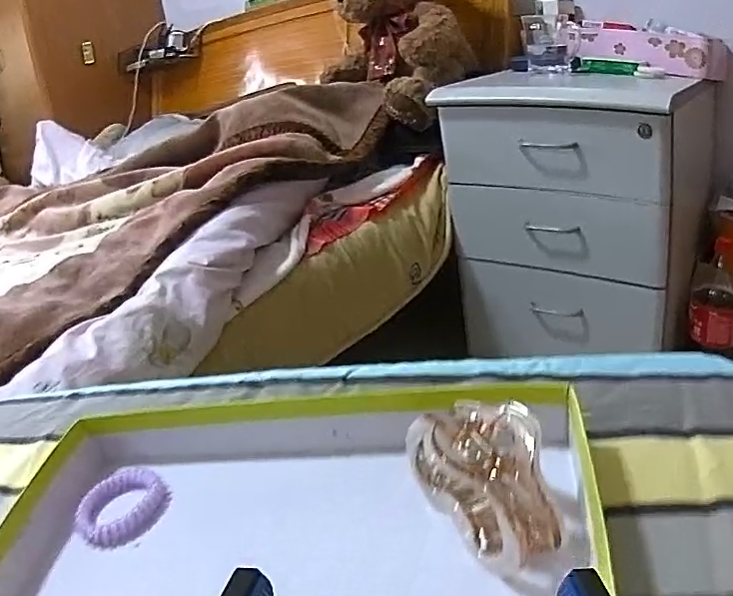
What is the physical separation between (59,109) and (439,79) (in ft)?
4.87

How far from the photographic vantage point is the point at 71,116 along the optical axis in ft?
6.43

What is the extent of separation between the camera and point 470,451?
229 mm

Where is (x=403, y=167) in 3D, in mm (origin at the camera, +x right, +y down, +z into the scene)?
(66, -244, 1124)

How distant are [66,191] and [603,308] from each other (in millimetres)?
1255

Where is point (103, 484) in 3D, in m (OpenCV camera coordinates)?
(-0.147, 0.096, 0.306)

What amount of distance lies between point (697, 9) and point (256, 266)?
3.294 feet

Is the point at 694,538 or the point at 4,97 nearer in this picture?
the point at 694,538

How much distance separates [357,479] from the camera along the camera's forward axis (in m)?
0.28

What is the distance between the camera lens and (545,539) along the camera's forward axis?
0.669 feet

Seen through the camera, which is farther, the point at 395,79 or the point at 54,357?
the point at 395,79

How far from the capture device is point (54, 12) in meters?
1.83

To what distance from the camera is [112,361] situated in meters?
0.63

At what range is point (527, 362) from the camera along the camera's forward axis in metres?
0.35

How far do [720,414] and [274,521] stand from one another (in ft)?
0.76

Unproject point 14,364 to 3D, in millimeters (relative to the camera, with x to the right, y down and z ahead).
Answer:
(-405, 57, 623)

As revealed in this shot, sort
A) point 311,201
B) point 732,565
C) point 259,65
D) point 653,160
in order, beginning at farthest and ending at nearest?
point 259,65, point 311,201, point 653,160, point 732,565

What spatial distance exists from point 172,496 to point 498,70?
3.900ft

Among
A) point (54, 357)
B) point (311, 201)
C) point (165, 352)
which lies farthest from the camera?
point (311, 201)

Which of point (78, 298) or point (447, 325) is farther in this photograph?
point (447, 325)

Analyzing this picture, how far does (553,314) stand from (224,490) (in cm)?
83.5

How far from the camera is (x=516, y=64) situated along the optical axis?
3.724ft

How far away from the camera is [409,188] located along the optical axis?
41.97 inches
